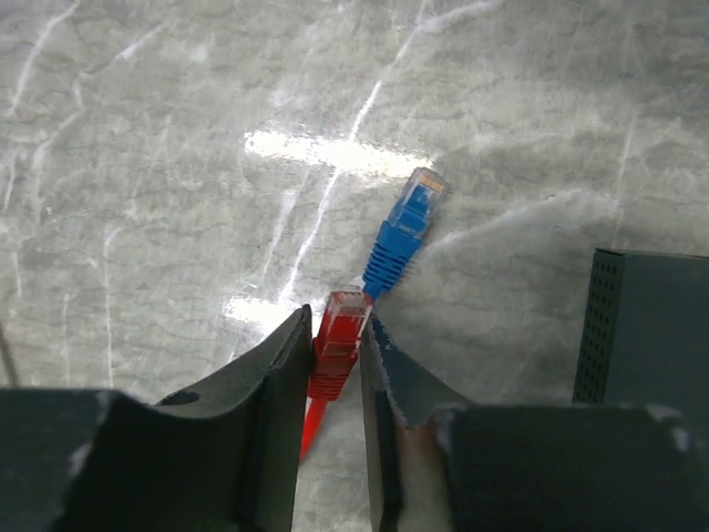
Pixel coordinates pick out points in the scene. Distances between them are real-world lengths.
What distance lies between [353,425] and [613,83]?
150 mm

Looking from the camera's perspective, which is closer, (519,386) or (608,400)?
(608,400)

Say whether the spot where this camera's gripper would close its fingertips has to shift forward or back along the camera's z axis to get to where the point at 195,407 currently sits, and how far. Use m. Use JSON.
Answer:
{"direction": "back", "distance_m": 0.082}

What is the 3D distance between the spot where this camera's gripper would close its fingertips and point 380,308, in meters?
0.021

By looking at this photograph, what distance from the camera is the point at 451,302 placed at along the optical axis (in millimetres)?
157

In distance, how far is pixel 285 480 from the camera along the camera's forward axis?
0.108 meters

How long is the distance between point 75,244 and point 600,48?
214 mm

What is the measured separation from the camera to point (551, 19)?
14.0 cm

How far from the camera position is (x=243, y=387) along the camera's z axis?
0.082 meters

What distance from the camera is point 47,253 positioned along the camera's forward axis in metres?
0.190

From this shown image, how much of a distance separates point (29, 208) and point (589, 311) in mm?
230

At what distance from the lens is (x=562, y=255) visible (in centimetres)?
14.8

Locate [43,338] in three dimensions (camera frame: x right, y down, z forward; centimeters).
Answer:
(-14.1, 3.2, 19.5)

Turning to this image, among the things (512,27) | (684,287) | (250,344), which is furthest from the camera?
(250,344)

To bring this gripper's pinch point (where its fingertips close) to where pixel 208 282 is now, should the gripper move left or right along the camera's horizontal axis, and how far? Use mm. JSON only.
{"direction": "left", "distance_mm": 52}

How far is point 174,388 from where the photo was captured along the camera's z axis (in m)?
0.185

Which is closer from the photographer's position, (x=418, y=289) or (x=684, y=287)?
(x=684, y=287)

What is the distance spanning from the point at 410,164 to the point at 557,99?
52mm

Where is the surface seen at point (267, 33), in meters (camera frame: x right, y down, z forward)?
(-0.032, -0.087, 0.159)

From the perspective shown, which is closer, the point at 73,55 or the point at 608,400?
the point at 608,400

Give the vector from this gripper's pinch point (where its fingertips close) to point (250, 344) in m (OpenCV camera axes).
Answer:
(-0.035, 0.013, 0.026)

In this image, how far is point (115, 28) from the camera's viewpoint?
171 mm

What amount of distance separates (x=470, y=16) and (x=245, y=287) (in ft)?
0.416

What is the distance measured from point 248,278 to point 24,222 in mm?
109

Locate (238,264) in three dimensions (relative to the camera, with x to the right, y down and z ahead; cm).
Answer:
(-4.5, -0.2, 17.2)

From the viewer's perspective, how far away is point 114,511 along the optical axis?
38mm

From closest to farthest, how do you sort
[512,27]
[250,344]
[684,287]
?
[684,287] → [512,27] → [250,344]
